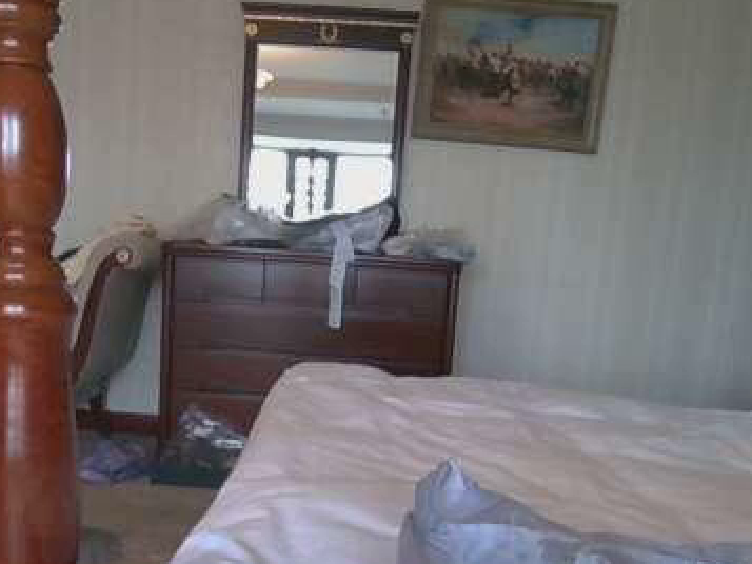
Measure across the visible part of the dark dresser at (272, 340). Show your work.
Actual size ~ 115.2 cm
Endpoints: (163, 338), (452, 344)
Apparent size = sqrt((452 - 163)**2 + (344 - 338)**2) = 289 px
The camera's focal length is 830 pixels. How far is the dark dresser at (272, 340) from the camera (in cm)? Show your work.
Depth = focal length * actual size / apparent size = 830 * 115.2 / 289 = 330.9 cm
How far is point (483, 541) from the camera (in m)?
0.633
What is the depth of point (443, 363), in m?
3.312
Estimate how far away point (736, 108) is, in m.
3.574
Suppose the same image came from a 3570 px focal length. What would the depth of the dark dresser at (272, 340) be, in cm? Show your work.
Depth = focal length * actual size / apparent size = 3570 * 115.2 / 289 = 1423.1 cm
